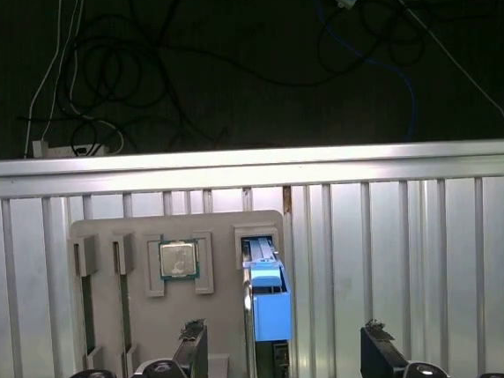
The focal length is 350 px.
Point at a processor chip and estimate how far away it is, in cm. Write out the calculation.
Pixel: (179, 255)
Endpoints: (177, 241), (179, 278)
Apparent size = sqrt((179 - 177)^2 + (278 - 241)^2) = 37 px
True size ≈ 3.5 cm
Distance = focal length * true size / apparent size = 350 * 3.5 / 37 = 33.1 cm
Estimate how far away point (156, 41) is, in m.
1.152
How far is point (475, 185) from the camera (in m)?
0.358
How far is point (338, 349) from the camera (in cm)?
35.8
